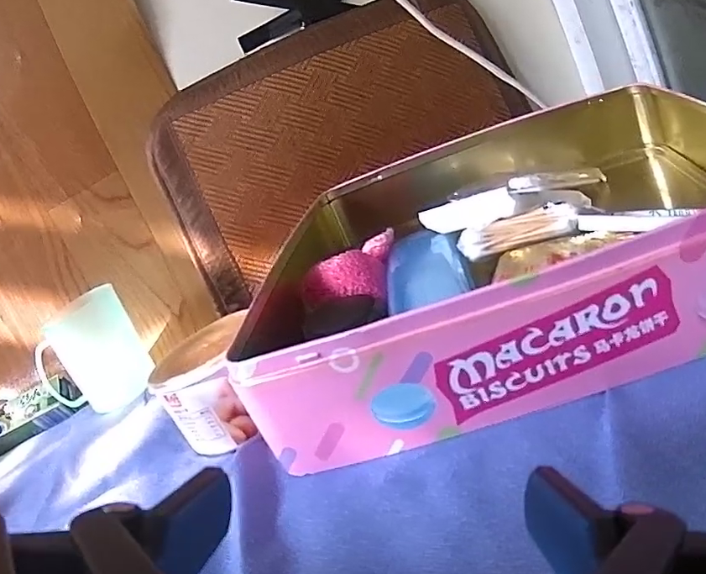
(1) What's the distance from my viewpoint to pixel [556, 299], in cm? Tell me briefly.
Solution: About 24.4 cm.
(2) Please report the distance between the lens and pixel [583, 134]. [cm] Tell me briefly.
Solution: Maybe 50.5 cm.
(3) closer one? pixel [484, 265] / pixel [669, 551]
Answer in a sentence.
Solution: Pretty sure it's pixel [669, 551].
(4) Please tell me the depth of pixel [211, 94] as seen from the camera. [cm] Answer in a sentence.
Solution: That's 57.8 cm.
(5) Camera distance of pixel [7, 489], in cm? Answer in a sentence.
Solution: The camera is 46.8 cm from pixel [7, 489].
